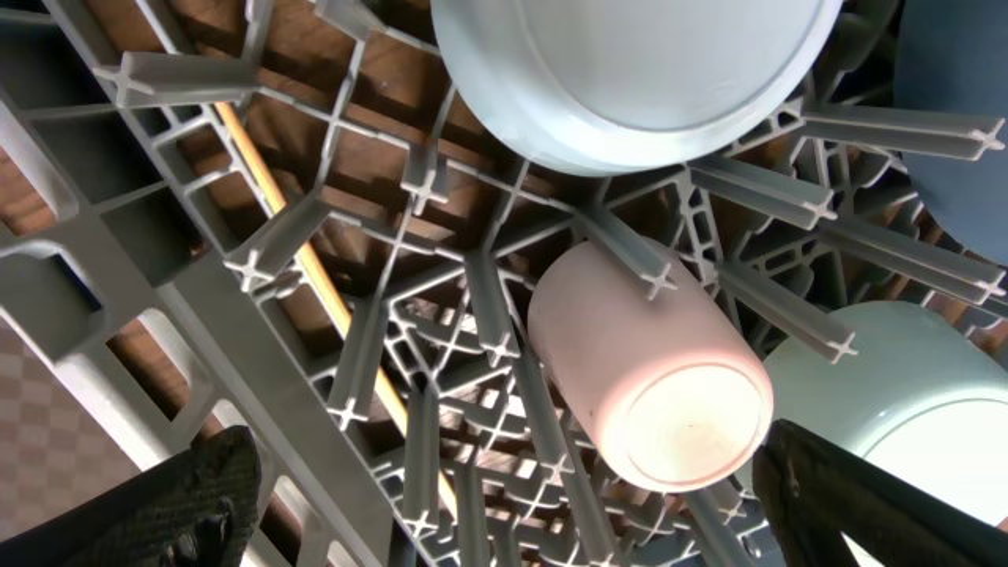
Along the camera's depth axis, the pink cup @ (655, 370) relative to the wooden stick @ (334, 306) is closer.
If the robot picked up the wooden stick @ (334, 306), it would carry it to the pink cup @ (655, 370) by moving it to the right in the frame.
